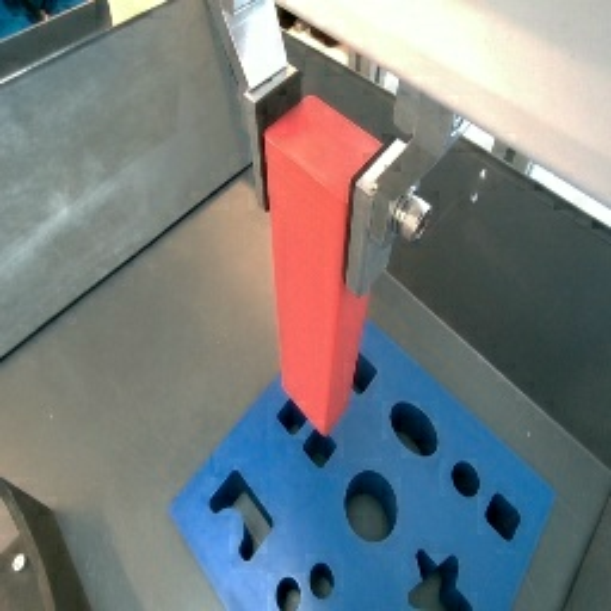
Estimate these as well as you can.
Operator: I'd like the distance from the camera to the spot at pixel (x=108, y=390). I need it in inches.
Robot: About 16.4 in
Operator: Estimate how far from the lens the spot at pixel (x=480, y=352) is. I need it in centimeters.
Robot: About 41.8 cm
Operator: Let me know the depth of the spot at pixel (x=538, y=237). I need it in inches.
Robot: About 13.3 in
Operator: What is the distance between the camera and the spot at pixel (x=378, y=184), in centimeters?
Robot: About 11.1 cm
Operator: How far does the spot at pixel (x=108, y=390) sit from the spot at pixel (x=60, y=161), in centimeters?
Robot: About 23.5 cm
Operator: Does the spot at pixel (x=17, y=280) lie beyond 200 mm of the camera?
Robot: Yes
